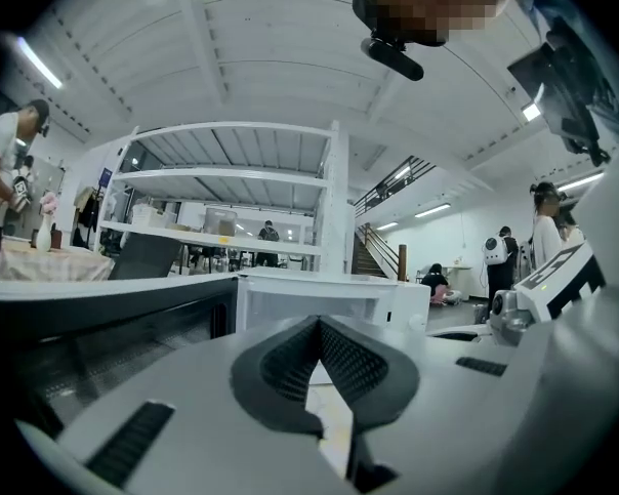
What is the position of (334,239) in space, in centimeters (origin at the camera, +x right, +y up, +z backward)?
(21.1, 6.9, -128.4)

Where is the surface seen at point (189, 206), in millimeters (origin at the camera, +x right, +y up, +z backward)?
(-4154, 1375, -4506)

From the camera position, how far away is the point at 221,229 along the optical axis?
1141 millimetres

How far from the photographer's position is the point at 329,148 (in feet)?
3.265

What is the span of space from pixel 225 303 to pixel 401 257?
4.030 meters

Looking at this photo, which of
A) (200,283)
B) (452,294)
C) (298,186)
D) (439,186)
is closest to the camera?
(200,283)

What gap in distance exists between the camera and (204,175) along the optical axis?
2.734ft

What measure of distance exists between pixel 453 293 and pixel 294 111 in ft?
13.015

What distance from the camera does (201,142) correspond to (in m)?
1.048

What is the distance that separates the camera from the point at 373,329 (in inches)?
3.08

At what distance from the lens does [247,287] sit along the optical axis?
27.8 centimetres

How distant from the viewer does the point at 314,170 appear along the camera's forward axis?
1.469 metres

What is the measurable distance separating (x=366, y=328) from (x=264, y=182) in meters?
1.067

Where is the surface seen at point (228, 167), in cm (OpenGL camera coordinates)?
(-88.9, 85.7, -146.0)

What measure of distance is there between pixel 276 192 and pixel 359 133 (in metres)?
1.434

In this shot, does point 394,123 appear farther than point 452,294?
No

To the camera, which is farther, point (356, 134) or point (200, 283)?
point (356, 134)

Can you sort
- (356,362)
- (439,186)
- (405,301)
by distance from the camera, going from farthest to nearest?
(439,186) → (405,301) → (356,362)

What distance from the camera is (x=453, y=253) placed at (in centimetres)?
285.8

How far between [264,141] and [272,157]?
209 mm

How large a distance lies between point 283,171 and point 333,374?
1.691 m

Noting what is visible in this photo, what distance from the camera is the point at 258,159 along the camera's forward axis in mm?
1331

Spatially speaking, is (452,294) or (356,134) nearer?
(356,134)
